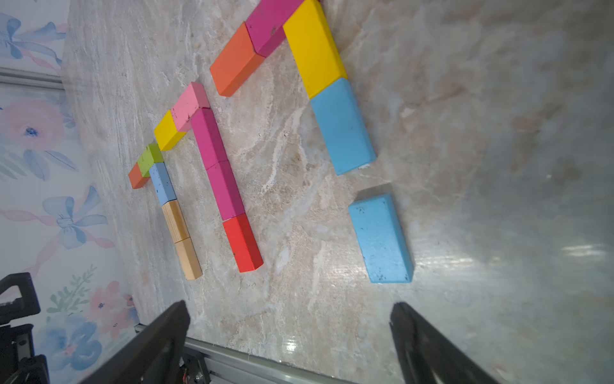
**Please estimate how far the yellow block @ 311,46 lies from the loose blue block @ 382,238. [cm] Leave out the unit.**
14

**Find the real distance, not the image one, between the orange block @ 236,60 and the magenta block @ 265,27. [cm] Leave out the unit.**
4

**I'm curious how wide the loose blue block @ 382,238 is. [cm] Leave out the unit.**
3

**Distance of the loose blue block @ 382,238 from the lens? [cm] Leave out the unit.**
15

